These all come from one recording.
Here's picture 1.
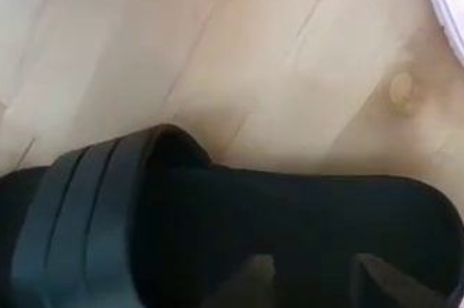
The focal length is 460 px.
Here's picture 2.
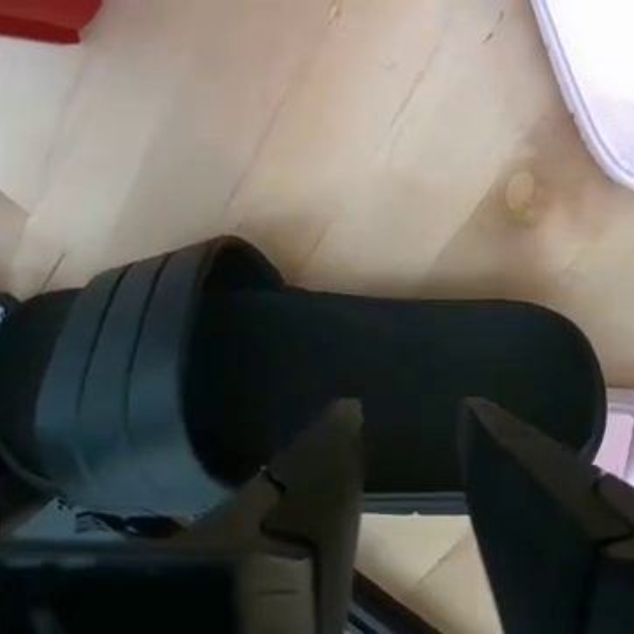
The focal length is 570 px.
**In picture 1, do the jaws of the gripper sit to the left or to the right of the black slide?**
right

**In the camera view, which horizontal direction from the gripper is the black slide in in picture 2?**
left

